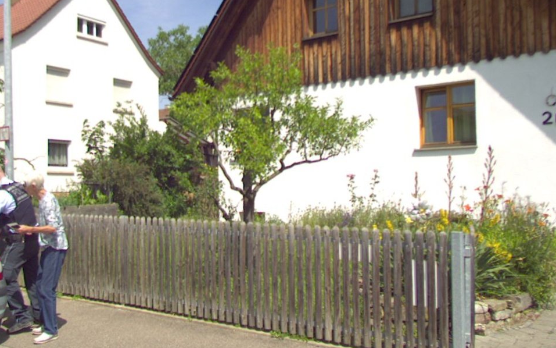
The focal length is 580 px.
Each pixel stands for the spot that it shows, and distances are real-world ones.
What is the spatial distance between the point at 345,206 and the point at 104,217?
7756mm

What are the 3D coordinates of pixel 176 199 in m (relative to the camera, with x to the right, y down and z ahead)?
(-2.91, 0.72, 16.33)

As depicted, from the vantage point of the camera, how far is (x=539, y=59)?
11752mm

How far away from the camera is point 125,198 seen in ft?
48.2

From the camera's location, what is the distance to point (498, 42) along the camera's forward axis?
1208 centimetres

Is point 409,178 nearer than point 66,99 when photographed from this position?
Yes

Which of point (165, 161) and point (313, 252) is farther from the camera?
point (165, 161)

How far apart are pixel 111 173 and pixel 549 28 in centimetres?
959

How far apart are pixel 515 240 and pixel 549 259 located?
114cm

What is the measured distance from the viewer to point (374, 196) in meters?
13.1

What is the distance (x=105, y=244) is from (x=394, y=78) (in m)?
8.38

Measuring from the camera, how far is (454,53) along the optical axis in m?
12.5

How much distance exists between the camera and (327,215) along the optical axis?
12227 millimetres

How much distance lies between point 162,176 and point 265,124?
9218mm

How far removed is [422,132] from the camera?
512 inches

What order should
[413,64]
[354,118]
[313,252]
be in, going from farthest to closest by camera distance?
[413,64], [354,118], [313,252]

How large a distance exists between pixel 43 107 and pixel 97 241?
58.0 ft

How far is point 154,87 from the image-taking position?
2816cm

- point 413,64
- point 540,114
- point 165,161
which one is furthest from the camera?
point 165,161

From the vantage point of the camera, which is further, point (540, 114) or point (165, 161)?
point (165, 161)

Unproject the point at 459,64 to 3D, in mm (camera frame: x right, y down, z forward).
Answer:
(3593, -2142, 12472)

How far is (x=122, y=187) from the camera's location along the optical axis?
1399 centimetres

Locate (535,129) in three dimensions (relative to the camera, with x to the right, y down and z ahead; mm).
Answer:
(4748, -806, 11774)
